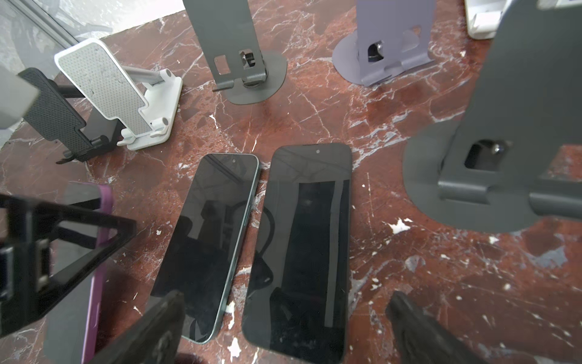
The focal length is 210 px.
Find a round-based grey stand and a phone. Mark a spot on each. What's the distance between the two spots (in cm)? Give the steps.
Round-based grey stand: at (241, 95), depth ≈ 25.4 cm
Phone: at (296, 305), depth ≈ 14.0 cm
Difference across the image ≈ 18.9 cm
Depth difference = 25.4 − 14.0 = 11.4 cm
Straight-line distance = √(difference across the image² + depth difference²) = √(18.9² + 11.4²) = 22.1 cm
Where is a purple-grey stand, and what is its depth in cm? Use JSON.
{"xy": [391, 38], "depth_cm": 17.1}
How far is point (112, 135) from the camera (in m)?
0.291
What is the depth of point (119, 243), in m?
0.172
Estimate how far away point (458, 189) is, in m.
0.107
